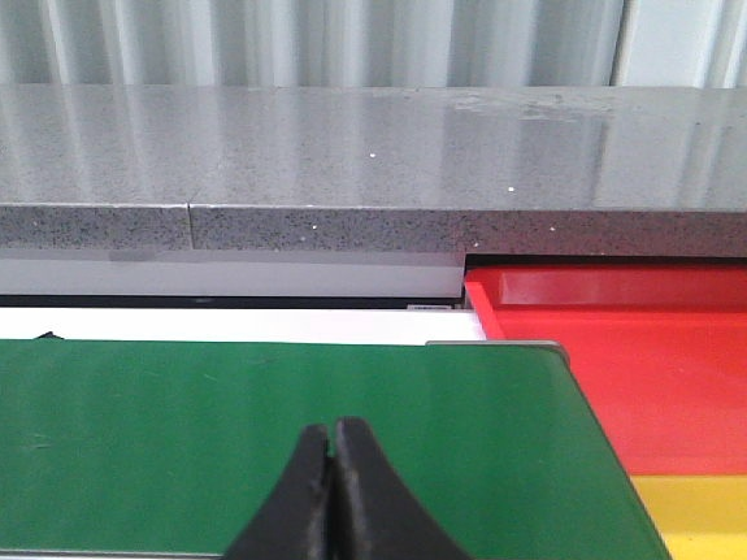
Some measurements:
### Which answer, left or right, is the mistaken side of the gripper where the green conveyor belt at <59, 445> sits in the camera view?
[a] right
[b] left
a

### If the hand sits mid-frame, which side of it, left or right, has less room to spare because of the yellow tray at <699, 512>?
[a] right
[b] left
a

